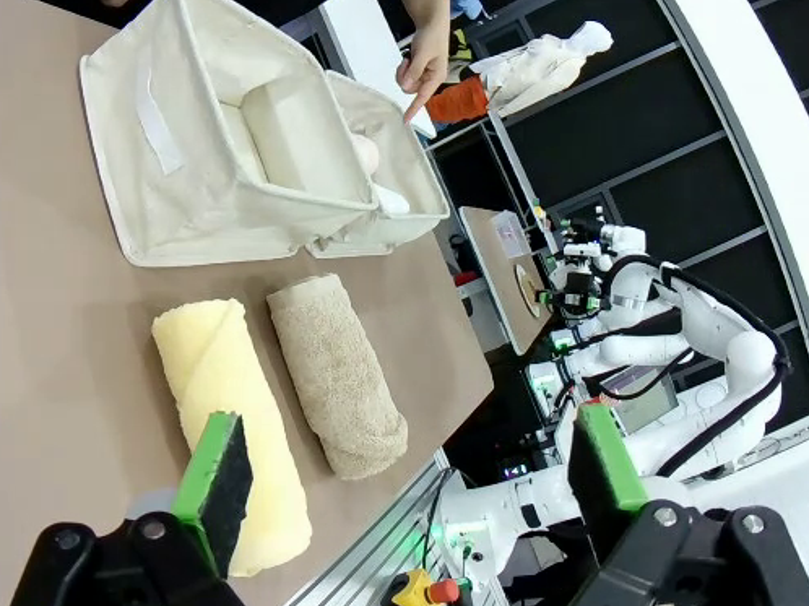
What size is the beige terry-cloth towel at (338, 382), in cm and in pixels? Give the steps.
True span: about 20.4 cm
Endpoints: (295, 285), (379, 472)
Apparent span = sqrt((379 - 295)^2 + (472 - 285)^2) = 205 px
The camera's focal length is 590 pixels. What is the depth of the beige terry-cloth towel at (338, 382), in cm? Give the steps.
Distance = focal length * true span / apparent span = 590 * 20.4 / 205 = 58.7 cm
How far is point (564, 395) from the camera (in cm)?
226.2
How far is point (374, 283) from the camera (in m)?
0.89
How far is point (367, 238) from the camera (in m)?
0.80
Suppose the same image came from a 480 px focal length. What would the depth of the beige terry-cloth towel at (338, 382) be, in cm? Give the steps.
Distance = focal length * true span / apparent span = 480 * 20.4 / 205 = 47.8 cm
